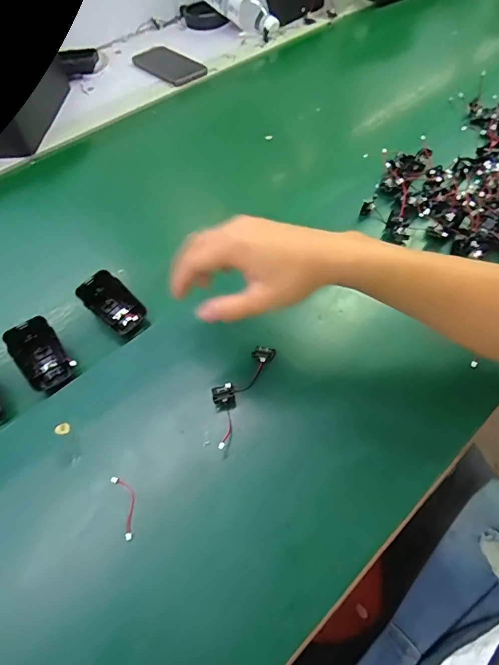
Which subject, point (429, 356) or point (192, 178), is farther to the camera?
point (192, 178)

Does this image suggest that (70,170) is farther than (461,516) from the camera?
Yes

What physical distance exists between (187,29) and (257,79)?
0.707ft

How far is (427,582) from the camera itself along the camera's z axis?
1.275 ft

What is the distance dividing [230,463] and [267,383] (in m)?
0.09

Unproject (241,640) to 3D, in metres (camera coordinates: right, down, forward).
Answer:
(-0.006, 0.236, 0.299)

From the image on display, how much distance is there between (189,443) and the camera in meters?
0.36

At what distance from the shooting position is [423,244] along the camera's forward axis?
1.601ft

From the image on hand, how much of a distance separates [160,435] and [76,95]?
688 mm

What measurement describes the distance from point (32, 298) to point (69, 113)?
38.1 centimetres

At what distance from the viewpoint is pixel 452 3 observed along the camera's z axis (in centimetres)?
106.8

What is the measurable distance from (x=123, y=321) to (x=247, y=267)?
7.47 inches

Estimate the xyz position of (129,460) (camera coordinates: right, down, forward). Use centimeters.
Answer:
(-10.7, 11.4, 34.7)

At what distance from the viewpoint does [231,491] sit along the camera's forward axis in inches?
13.66

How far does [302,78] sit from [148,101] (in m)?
0.40

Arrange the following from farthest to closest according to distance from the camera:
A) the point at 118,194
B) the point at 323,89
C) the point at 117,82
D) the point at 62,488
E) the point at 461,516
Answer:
the point at 323,89 → the point at 118,194 → the point at 117,82 → the point at 461,516 → the point at 62,488

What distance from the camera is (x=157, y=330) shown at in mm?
433

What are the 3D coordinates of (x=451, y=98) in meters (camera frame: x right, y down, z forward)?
(0.333, -0.386, 0.642)

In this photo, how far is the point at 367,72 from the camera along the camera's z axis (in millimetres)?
853

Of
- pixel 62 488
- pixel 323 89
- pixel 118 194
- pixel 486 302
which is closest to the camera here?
pixel 486 302

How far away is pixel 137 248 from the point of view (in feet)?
2.98

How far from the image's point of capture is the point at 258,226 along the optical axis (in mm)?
305

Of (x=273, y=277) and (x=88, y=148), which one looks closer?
(x=273, y=277)
